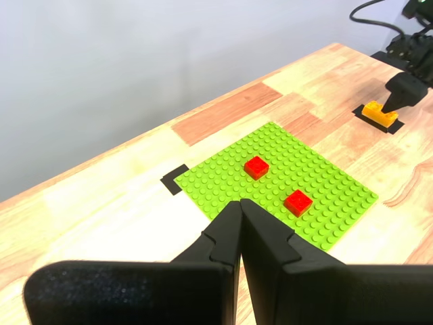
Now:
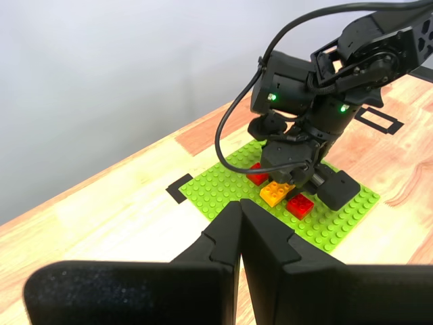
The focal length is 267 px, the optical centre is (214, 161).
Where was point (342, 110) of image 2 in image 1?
moved
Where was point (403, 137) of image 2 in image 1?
[403, 137]
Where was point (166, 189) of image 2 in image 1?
[161, 180]
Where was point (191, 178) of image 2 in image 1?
[187, 169]
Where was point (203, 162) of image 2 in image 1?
[200, 153]
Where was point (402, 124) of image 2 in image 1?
[403, 124]
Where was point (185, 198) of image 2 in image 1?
[180, 189]
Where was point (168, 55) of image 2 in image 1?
[166, 40]
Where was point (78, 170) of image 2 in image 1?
[68, 155]
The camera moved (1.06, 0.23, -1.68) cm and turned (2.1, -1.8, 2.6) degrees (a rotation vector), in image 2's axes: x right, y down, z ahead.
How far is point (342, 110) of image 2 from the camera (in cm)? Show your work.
In image 1: it moved, so can't triangulate
Depth by eye: about 32.8 cm
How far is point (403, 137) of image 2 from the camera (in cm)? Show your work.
In image 1: (403, 137)
Lens distortion: small
Without the rotation = (403, 137) rotated by (-2.1, 1.8, -2.6) degrees = (414, 137)
Disparity in x = 414 - 403 = 11 px
Pixels from centre = 414 - 214 = 200 px
Depth = (focal length * move right - pixels from centre * move ahead) / disparity = (267 * 1.06 - 200 * (-1.68)) / 11 = (283.02 - (-336)) / 11 = 619.02 / 11 = 56.3 cm
